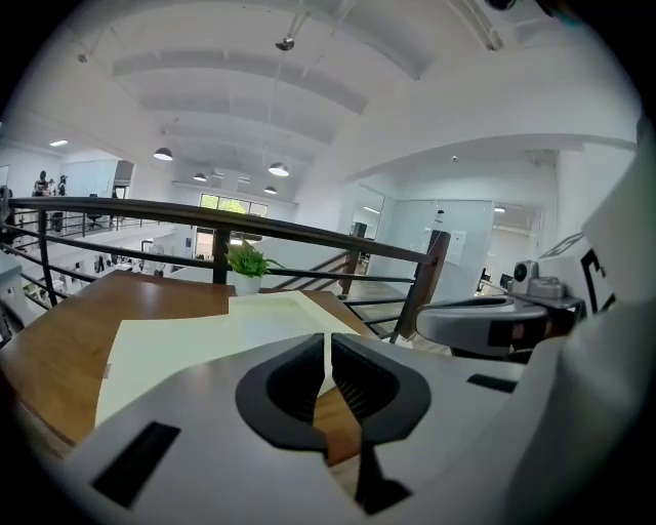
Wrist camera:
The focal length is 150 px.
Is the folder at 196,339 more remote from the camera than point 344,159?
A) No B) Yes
A)
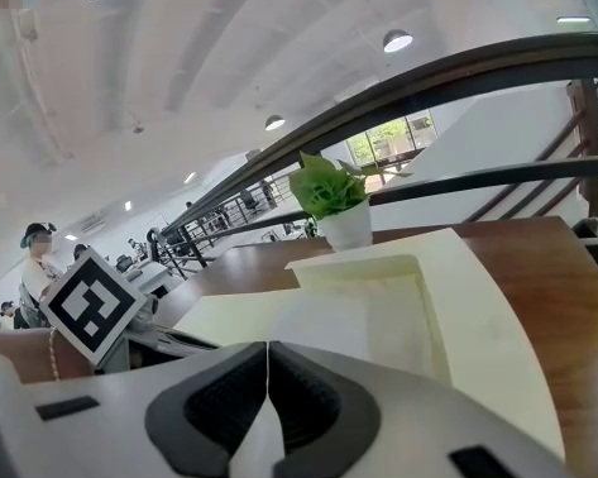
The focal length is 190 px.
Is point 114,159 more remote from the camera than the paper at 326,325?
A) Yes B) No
A)
